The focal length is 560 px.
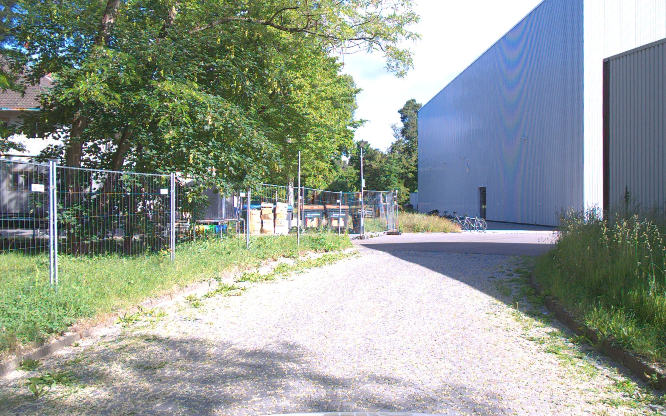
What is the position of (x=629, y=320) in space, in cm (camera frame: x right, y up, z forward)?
(331, -126, 639)

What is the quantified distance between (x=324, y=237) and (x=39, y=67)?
9.01m

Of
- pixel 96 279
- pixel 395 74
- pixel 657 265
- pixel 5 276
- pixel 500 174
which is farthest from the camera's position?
pixel 500 174

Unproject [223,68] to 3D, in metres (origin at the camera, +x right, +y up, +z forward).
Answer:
(-2.66, 3.01, 12.95)

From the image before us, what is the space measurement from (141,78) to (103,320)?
6882 millimetres

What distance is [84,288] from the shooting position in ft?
25.0

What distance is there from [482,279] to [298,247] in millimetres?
6329

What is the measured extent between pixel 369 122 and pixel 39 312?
25.5 m

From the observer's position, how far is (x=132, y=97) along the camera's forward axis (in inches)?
494

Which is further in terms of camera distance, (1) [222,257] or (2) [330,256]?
(2) [330,256]

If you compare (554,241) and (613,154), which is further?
(613,154)

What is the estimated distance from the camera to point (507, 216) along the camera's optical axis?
146 feet

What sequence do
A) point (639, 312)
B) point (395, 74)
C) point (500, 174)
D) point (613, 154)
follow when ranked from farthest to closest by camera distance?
1. point (500, 174)
2. point (613, 154)
3. point (395, 74)
4. point (639, 312)

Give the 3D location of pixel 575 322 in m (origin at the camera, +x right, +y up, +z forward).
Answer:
(3.13, -1.48, 7.37)

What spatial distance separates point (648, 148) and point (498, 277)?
21.6 feet

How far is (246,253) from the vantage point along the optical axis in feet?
42.7

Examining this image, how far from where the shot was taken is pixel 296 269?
1308 centimetres

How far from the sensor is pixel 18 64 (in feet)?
43.1

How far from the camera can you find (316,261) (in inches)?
588

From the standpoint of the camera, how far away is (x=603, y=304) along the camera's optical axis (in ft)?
23.9

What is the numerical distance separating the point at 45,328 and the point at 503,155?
42.5 meters

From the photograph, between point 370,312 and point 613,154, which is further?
point 613,154

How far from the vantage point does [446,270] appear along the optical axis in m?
12.7
